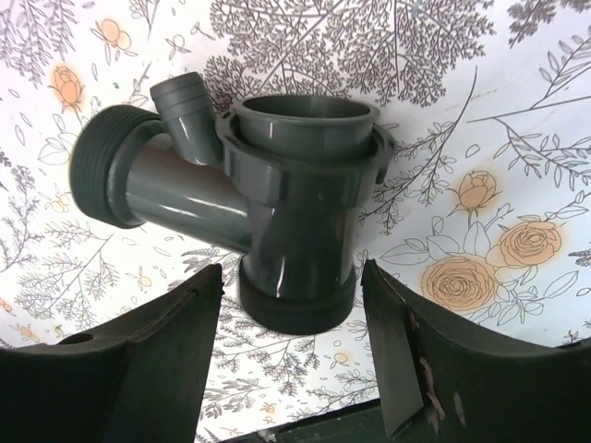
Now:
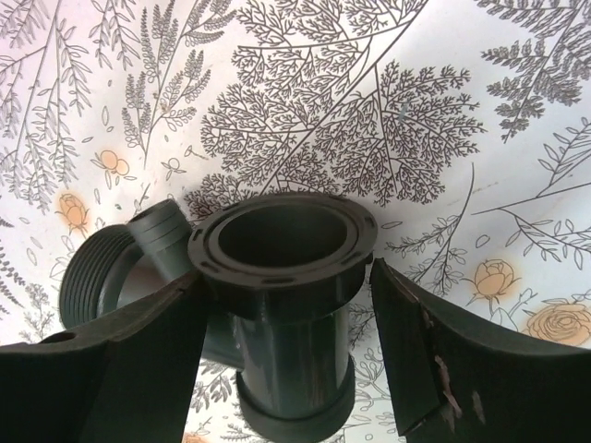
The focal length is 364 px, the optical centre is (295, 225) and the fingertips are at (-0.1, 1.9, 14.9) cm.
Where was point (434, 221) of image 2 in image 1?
[430, 125]
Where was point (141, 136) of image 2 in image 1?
[147, 6]
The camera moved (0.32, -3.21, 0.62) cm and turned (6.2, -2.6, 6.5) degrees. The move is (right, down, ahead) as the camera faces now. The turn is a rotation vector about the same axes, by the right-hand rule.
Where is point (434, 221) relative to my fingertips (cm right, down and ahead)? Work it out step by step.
Same point in image 1: (430, 125)
Lens distortion: small
With the camera's turn undone = (430, 125) rotated by (-6.2, 2.6, -6.5) degrees = (435, 150)
Disparity in y = 150 - 221 = -71 px
Pixels from centre = 150 - 225 = -75 px
Depth = (focal length * move down - pixels from centre * move ahead) / disparity = (364 * (-3.21) - (-75) * 0.62) / (-71) = (-1168.44 - (-46.5)) / (-71) = -1121.94 / (-71) = 15.8 cm
Right of the camera = (x - centre x) * depth / focal length = (434 - 295) * 15.8 / 364 = 6.0 cm
Down from the camera = (y - centre y) * depth / focal length = (221 - 225) * 15.8 / 364 = -0.2 cm
From the fingertips = (right, down, depth) - fingertips = (6.0, -0.2, 15.8) - (-0.1, 1.9, 14.9) = (6.1, -2.1, 0.9) cm
Would closing now pinch that exact spot? no
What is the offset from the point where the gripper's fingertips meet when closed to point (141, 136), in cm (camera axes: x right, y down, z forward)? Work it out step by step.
Same point in image 1: (147, 6)
Lens distortion: small
With the camera's turn undone = (147, 6) rotated by (-6.2, 2.6, -6.5) degrees = (153, 75)
Disparity in y = 75 - 136 = -61 px
Pixels from centre = 75 - 225 = -150 px
Depth = (focal length * move down - pixels from centre * move ahead) / disparity = (364 * (-3.21) - (-150) * 0.62) / (-61) = (-1168.44 - (-93)) / (-61) = -1075.44 / (-61) = 17.6 cm
Right of the camera = (x - centre x) * depth / focal length = (141 - 295) * 17.6 / 364 = -7.4 cm
Down from the camera = (y - centre y) * depth / focal length = (136 - 225) * 17.6 / 364 = -4.3 cm
From the fingertips = (right, down, depth) - fingertips = (-7.4, -4.3, 17.6) - (-0.1, 1.9, 14.9) = (-7.3, -6.2, 2.7) cm
Would closing now pinch that exact spot? no
